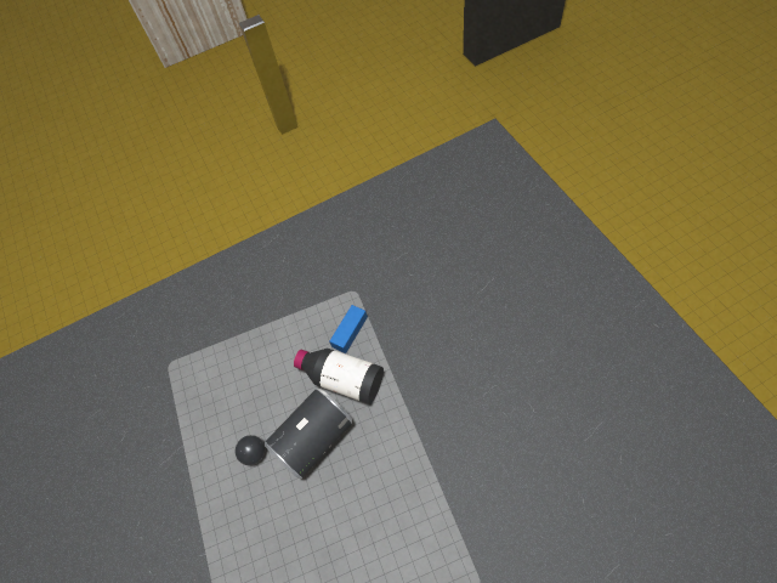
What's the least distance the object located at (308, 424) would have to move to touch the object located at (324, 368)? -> 0.3 inches
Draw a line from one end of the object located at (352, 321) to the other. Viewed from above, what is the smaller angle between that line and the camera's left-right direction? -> 62°
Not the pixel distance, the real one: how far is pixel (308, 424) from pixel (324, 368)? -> 3.5 inches
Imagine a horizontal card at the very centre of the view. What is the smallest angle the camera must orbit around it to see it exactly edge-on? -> 61°
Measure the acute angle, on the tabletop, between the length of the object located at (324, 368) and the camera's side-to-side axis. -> 21°
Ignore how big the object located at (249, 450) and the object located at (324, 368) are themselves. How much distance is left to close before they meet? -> 4.3 inches
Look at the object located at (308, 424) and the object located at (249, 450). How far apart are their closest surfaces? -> 0.4 inches
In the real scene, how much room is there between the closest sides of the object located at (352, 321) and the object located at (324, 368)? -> 0.4 inches
